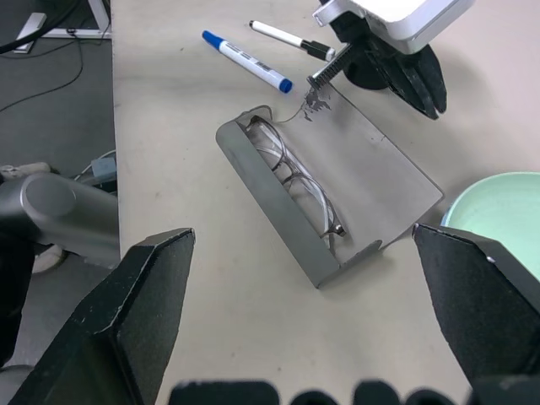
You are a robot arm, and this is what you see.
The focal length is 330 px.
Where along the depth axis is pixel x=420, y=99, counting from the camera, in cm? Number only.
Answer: 24.4
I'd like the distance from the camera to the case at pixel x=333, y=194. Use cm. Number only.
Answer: 26.7
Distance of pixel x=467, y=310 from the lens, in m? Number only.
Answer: 0.077
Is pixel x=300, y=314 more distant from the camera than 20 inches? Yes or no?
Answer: no
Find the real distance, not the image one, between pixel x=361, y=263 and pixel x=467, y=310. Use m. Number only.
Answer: 0.164
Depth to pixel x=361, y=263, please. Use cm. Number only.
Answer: 23.8
